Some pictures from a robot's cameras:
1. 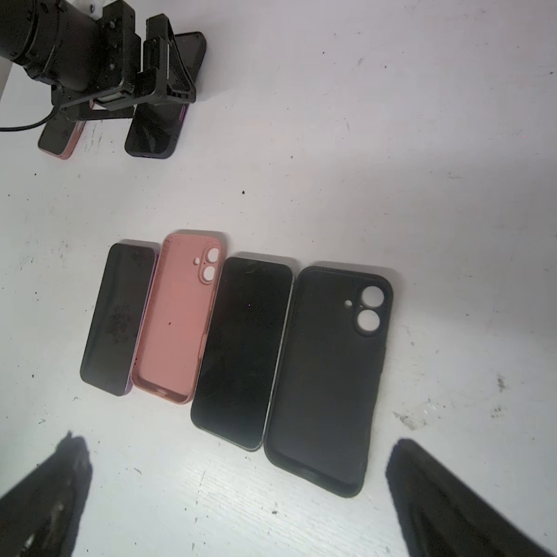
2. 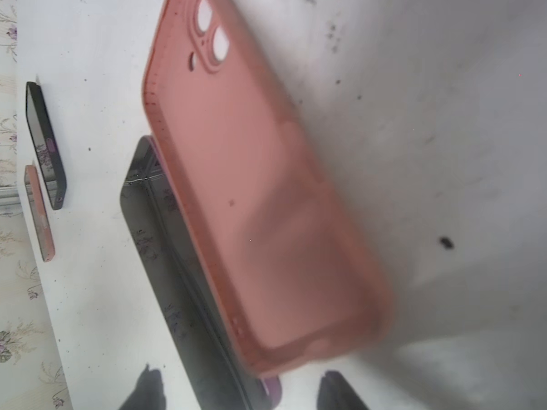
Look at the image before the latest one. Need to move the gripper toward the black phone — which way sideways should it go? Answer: left
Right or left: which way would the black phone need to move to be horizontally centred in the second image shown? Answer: right
